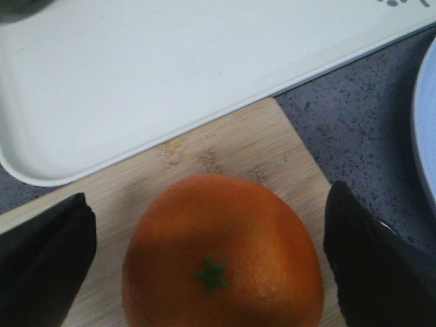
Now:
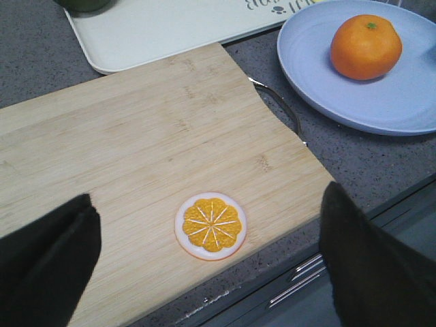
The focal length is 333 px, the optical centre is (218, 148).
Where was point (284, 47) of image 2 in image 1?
[420, 116]
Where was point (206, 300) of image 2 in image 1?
out of view
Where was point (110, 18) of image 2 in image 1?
[61, 20]
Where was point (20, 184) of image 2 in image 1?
out of view
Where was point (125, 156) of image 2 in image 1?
out of view
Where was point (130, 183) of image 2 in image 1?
out of view
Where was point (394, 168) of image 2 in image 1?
out of view
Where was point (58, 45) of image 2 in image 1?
out of view
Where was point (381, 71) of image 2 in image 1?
out of view
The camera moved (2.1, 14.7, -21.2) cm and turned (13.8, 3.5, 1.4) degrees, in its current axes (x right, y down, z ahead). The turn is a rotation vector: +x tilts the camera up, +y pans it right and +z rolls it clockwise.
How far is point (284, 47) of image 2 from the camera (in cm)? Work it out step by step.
In image 1: (420, 116)
Lens distortion: small
With the camera's turn undone = (420, 116) rotated by (-13.8, -3.5, -1.4) degrees = (394, 192)
Shift in y = 192 - 47 = 145 px
Pixels from centre = 192 - 148 = 44 px
Depth = (focal length * move down - pixels from centre * move ahead) / shift = (333 * 14.7 - 44 * (-21.2)) / 145 = (4895.1 - (-932.8)) / 145 = 5827.9 / 145 = 40.2 cm
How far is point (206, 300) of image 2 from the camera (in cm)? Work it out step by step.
In image 1: out of view, so can't triangulate
Estimated depth: about 24.8 cm
